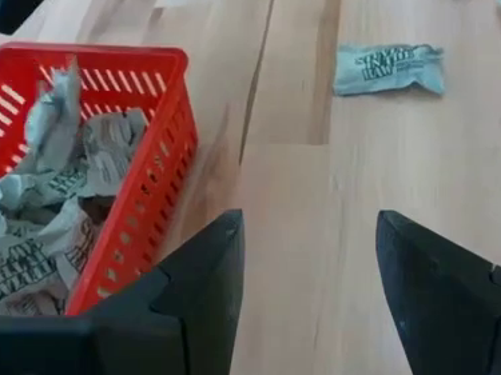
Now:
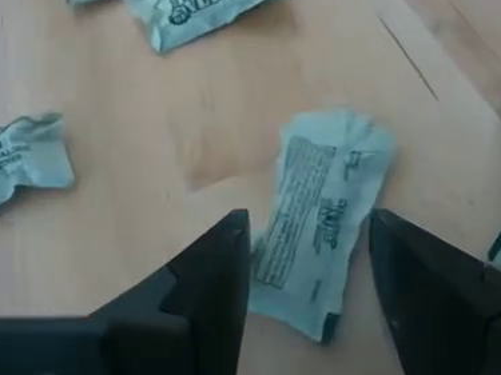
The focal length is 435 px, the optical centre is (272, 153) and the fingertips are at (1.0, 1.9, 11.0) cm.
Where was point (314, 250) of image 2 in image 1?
out of view
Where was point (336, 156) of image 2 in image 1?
out of view
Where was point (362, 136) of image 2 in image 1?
out of view
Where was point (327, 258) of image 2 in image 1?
out of view
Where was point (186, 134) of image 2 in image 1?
out of view
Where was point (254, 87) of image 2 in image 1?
out of view
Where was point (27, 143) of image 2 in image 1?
[426, 60]
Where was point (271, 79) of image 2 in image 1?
out of view
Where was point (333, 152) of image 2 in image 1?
out of view
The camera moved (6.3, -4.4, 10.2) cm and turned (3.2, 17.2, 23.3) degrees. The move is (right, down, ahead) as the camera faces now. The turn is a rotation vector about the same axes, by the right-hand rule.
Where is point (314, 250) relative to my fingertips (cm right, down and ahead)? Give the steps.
In image 1: out of view, so can't triangulate
Depth by eye ≈ 10.5 cm
Right of the camera = (x - centre x) · depth / focal length = (314 - 272) · 10.5 / 435 = 1.0 cm
Down from the camera = (y - centre y) · depth / focal length = (250 - 153) · 10.5 / 435 = 2.3 cm
Offset = (right, down, depth) - fingertips = (1.0, 2.3, 10.5) - (1.0, 1.9, 11.0) = (0.0, 0.4, -0.5) cm
Between the fingers? yes
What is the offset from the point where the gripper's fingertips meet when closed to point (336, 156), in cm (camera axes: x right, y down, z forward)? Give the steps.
In image 1: out of view, so can't triangulate
Depth by eye ≈ 11.6 cm
Right of the camera = (x - centre x) · depth / focal length = (336 - 272) · 11.6 / 435 = 1.7 cm
Down from the camera = (y - centre y) · depth / focal length = (156 - 153) · 11.6 / 435 = 0.1 cm
Offset = (right, down, depth) - fingertips = (1.7, 0.1, 11.6) - (1.0, 1.9, 11.0) = (0.7, -1.8, 0.6) cm
Between the fingers? maybe
